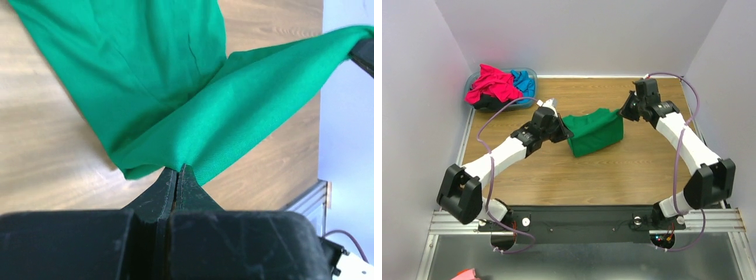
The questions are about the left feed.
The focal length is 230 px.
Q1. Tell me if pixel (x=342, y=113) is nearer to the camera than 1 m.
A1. yes

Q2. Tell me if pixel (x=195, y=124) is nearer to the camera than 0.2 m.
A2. yes

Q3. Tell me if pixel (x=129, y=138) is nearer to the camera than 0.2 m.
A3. no

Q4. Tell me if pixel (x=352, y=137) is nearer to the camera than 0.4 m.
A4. no

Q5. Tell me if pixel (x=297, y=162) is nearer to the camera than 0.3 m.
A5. no

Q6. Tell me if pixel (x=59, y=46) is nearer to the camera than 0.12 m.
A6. no

